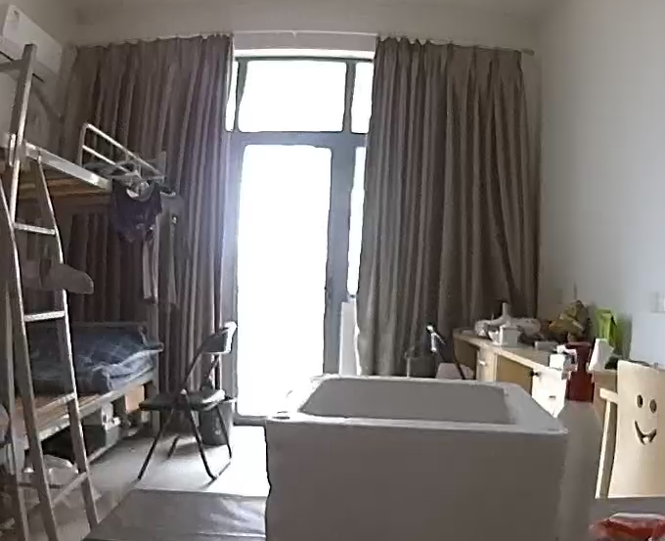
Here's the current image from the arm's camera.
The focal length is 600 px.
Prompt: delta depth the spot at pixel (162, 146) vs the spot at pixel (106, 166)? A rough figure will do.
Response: Around 3 ft.

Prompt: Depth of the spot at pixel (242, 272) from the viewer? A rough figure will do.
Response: Around 14 ft.

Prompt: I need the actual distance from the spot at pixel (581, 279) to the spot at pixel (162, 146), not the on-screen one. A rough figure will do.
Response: Around 9 ft.

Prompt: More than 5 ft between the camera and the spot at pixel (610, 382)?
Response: Yes.

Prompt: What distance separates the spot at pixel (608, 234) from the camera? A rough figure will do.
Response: Around 9 ft.

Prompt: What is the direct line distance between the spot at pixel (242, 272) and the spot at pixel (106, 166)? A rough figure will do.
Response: Around 5 ft.

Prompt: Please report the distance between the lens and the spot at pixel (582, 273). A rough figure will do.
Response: Around 10 ft.

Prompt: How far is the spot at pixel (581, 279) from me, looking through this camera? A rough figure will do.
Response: Around 10 ft.

